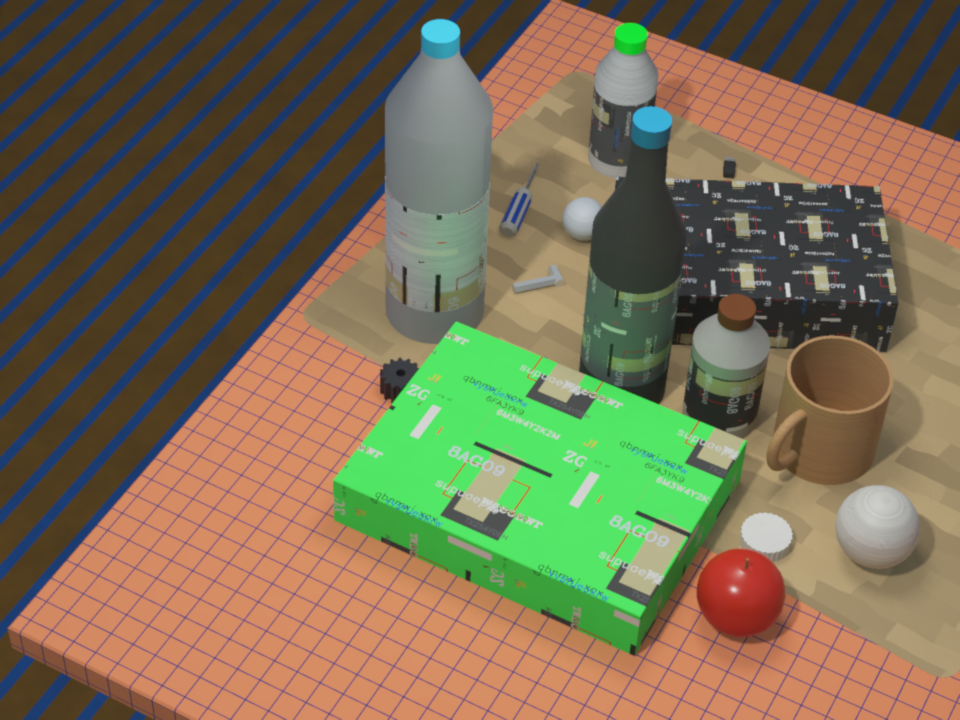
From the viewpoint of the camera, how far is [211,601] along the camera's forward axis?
5.508 ft

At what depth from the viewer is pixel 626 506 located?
168.9 centimetres

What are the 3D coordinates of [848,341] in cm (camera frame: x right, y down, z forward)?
(30.6, -1.5, 177.2)

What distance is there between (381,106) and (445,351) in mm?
1528

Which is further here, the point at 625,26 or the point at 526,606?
the point at 625,26

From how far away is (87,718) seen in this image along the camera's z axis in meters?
2.50

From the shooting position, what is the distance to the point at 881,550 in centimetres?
167.8

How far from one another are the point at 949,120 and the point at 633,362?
1673 mm

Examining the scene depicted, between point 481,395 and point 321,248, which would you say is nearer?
point 481,395

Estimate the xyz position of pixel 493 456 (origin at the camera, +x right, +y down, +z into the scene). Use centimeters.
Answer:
(1.1, 7.8, 172.1)

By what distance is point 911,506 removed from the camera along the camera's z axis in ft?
5.55

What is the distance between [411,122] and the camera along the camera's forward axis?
170.7 cm

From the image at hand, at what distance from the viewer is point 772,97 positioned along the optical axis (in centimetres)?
212.2

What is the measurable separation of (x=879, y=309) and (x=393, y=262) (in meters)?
0.42

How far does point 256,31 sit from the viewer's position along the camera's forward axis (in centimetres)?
338.9

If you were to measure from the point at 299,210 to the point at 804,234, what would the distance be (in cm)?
133.7

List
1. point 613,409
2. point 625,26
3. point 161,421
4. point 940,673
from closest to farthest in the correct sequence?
point 940,673, point 613,409, point 625,26, point 161,421
